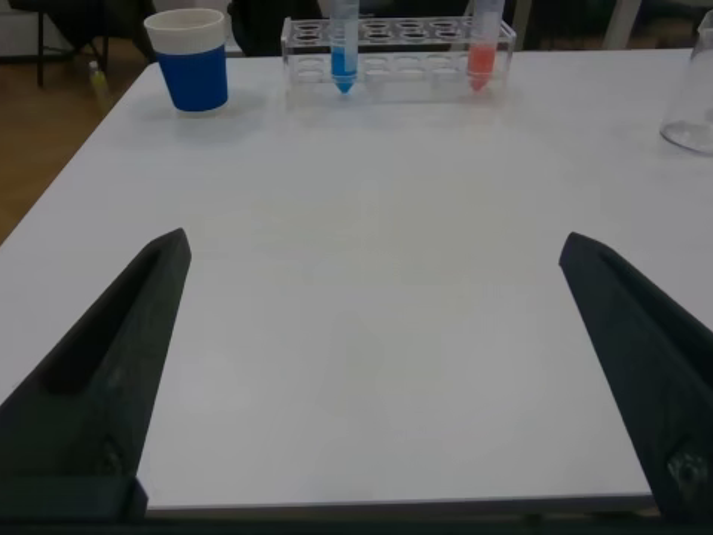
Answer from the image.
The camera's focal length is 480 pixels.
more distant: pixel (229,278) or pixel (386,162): pixel (386,162)
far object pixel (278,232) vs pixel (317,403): pixel (278,232)
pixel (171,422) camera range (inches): 9.5
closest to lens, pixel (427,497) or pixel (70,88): pixel (427,497)
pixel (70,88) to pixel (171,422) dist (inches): 107.8
